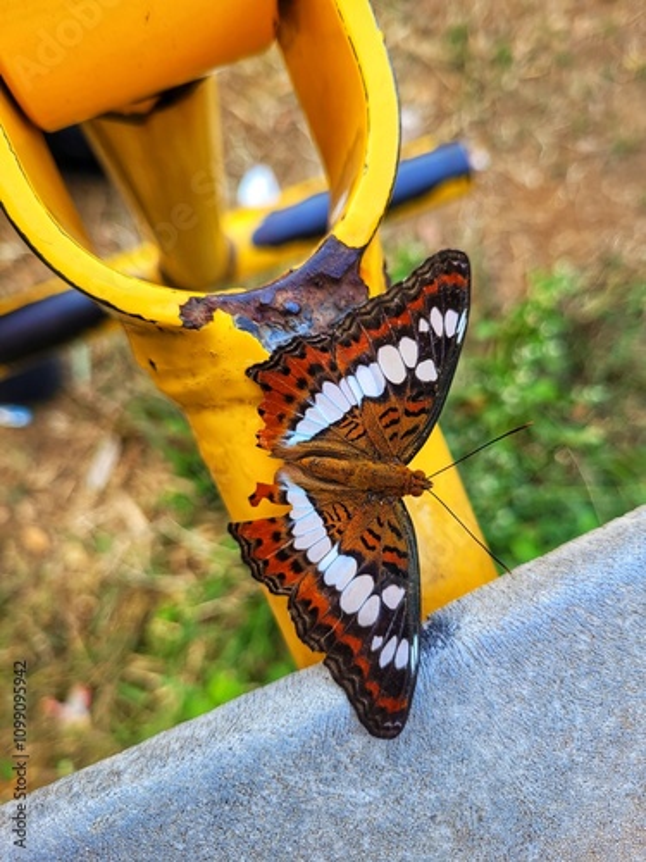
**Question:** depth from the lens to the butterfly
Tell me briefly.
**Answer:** Roughly 20.2cm from the viewpoint.

